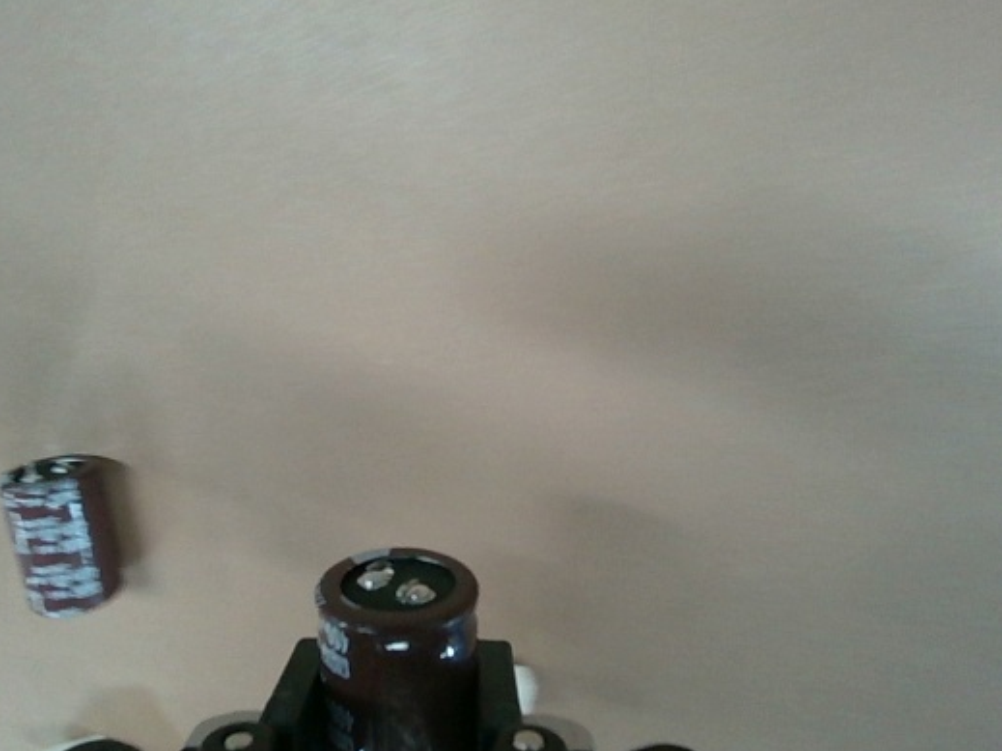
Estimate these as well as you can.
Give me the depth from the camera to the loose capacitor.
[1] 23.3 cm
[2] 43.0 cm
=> [1]
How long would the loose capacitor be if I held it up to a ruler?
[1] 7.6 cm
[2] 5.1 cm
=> [2]
